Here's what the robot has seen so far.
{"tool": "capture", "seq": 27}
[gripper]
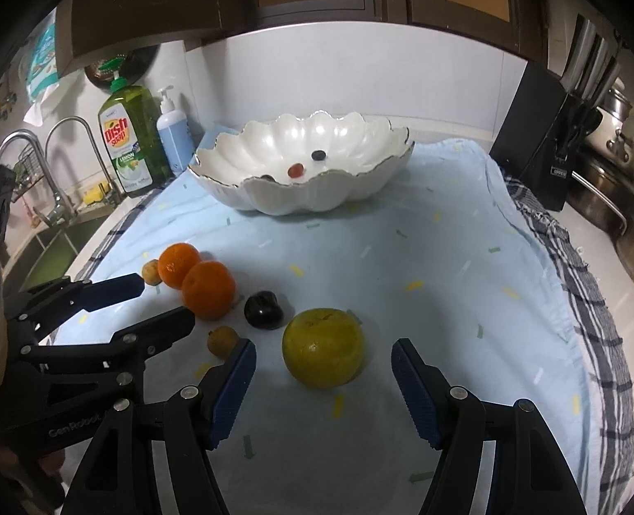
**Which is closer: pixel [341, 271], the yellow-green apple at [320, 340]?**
The yellow-green apple at [320, 340].

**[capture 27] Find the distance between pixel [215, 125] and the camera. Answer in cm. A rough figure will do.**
42 cm.

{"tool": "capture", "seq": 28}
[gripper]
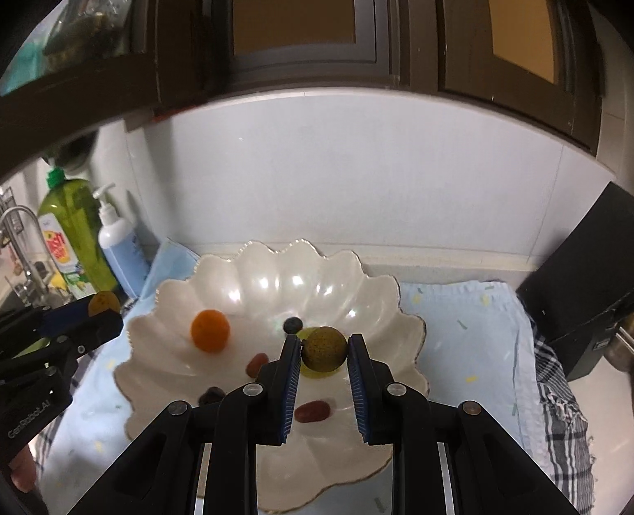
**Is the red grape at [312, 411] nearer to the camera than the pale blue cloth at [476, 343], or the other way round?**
The red grape.

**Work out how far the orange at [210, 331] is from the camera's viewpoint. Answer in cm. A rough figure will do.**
24 cm.

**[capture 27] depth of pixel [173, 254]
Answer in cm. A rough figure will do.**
20 cm.

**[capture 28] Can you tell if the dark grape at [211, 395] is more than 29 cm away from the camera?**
No.

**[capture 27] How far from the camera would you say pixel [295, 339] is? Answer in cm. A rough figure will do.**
13 cm.

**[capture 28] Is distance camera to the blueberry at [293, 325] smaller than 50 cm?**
Yes.

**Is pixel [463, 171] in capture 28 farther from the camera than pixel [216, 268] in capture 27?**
Yes.

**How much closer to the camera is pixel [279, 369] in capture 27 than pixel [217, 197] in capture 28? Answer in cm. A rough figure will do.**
15 cm.

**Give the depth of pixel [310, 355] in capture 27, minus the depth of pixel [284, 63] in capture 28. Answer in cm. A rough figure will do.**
-19 cm.

